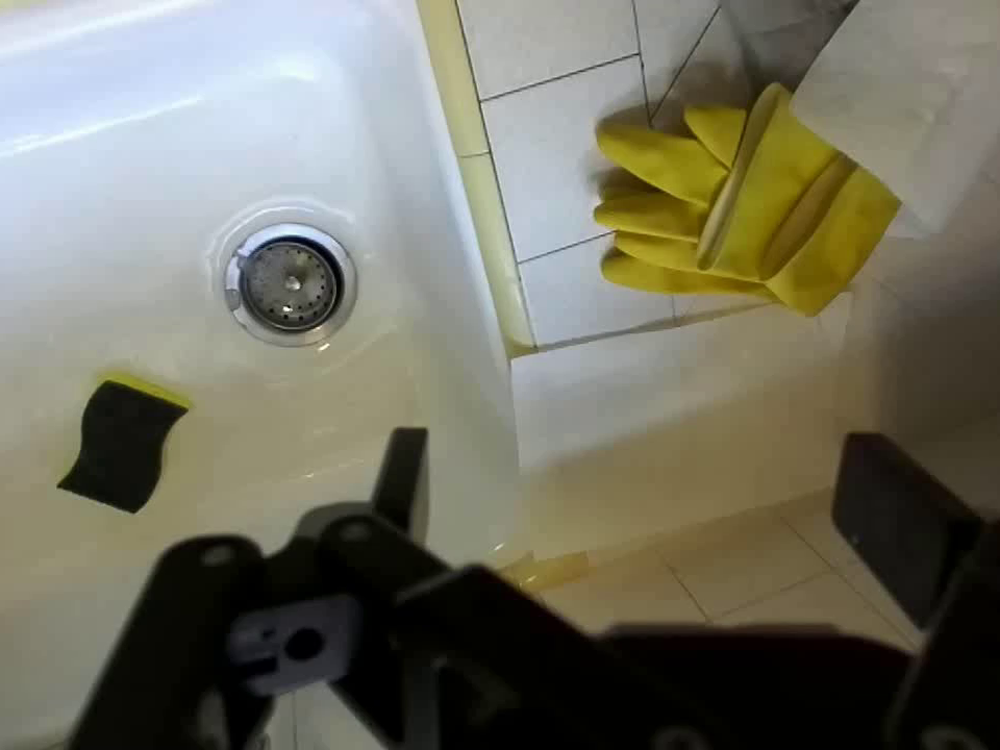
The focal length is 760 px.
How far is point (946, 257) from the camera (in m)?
0.616
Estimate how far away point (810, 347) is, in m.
0.620
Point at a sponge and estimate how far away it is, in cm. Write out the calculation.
Location: (134, 409)
Opposite edges: (101, 501), (147, 382)
Size in the image = √((147 − 101)² + (501 − 382)²) = 128 px
Physical size ≈ 11.6 cm
Distance = focal length × physical size / size in the image = 760 × 11.6 / 128 = 68.9 cm
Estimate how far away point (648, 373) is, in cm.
59.0
